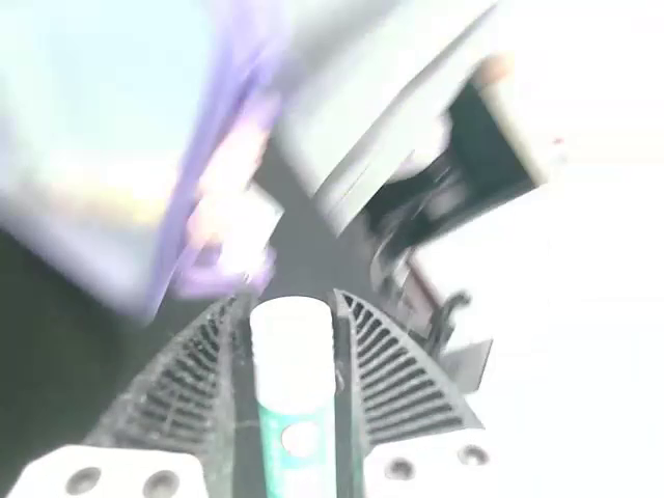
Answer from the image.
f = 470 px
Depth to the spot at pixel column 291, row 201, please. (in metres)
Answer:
about 0.490 metres
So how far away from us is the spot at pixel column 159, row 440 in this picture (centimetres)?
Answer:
about 8.3 centimetres
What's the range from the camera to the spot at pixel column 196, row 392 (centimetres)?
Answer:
about 9.4 centimetres
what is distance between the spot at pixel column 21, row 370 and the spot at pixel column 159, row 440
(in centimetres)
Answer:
about 22.0 centimetres
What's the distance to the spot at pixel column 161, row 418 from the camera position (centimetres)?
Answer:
about 8.7 centimetres
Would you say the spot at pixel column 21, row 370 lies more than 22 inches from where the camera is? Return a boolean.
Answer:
false
